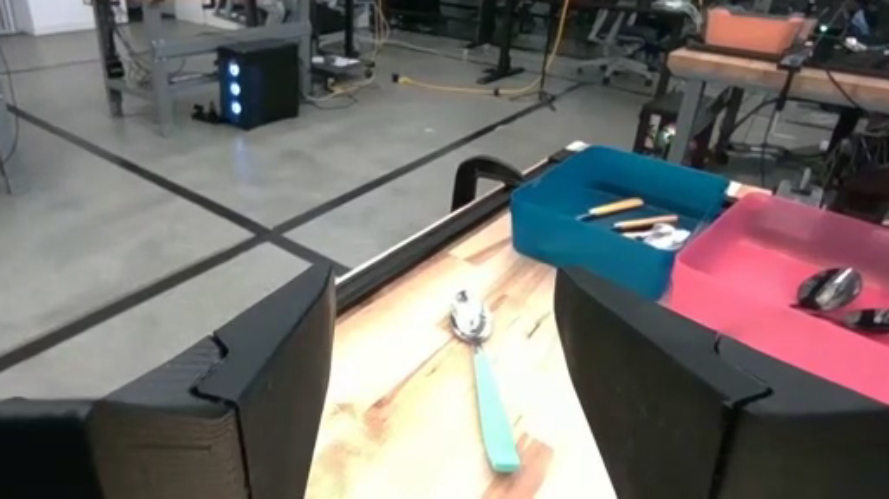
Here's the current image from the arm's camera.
I'm the arm. In my wrist camera, how far is the teal-handled spoon above or below where I'm pointing, in meters? Round it.
Down: 0.22 m.
Is the teal-handled spoon still farther away than 0.59 m along the line the tool tip is pointing?
No.
Is the teal-handled spoon to the gripper's left or to its right?
Right.
